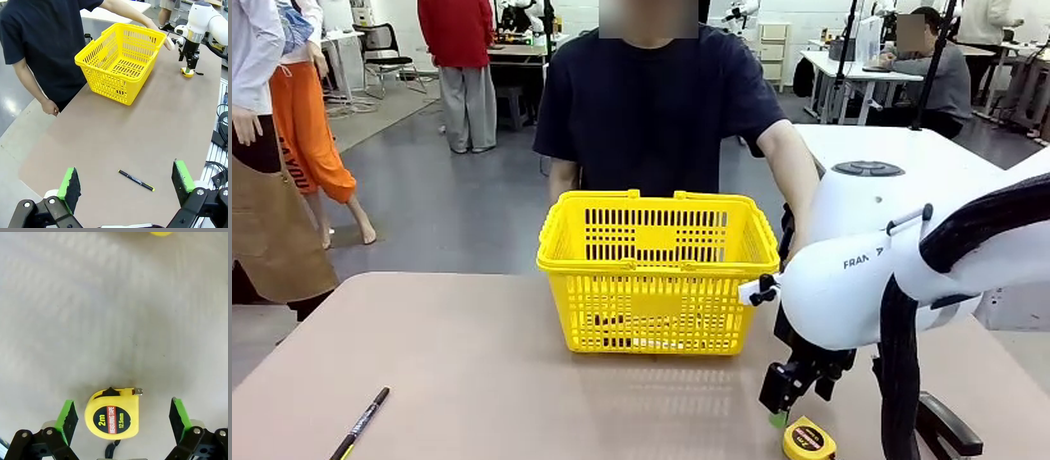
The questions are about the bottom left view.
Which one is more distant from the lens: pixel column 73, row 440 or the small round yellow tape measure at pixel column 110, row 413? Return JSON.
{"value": "pixel column 73, row 440"}
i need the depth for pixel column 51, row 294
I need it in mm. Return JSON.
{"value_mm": 157}
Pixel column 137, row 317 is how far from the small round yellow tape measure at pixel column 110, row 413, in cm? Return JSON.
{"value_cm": 9.8}
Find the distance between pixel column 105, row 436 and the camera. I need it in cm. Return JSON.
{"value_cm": 17.4}
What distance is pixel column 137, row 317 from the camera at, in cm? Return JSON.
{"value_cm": 15.8}
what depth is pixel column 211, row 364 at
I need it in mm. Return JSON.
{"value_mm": 165}
